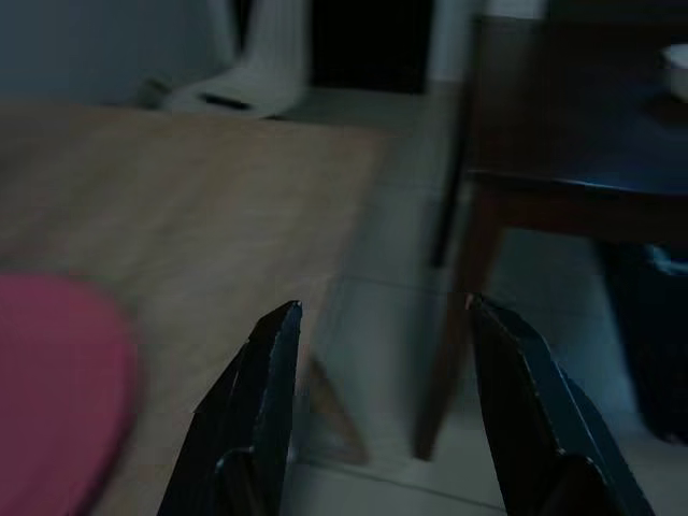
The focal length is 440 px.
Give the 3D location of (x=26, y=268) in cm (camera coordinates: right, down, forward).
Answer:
(-24.3, 0.9, 33.0)

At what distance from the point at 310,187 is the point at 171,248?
13.8 cm

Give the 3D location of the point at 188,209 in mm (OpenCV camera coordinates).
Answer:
(-142, -43, 392)

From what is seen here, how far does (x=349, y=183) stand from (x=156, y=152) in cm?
22.2

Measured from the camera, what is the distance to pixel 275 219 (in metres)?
0.376

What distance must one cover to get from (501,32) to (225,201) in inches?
30.27

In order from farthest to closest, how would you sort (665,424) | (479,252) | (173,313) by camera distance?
(665,424) > (479,252) > (173,313)

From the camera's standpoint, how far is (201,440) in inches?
2.68

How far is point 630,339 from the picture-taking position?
41.17 inches

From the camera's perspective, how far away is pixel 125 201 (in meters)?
0.402

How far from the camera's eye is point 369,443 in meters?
0.881

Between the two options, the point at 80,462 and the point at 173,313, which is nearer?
the point at 80,462

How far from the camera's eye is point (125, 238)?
0.360 meters

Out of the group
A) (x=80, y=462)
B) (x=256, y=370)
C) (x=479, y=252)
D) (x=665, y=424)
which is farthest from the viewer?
(x=665, y=424)

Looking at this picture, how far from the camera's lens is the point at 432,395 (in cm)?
71.4

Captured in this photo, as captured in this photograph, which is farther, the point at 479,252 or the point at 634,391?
the point at 634,391

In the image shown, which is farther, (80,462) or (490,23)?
(490,23)

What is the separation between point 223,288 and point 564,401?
0.268 metres

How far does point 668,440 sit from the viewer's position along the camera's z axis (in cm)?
85.6

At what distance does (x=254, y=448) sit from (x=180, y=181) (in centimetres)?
40.6

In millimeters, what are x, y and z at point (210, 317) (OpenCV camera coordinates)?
(-89, 40, 286)

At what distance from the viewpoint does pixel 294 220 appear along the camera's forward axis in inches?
14.74

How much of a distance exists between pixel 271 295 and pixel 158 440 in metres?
0.114
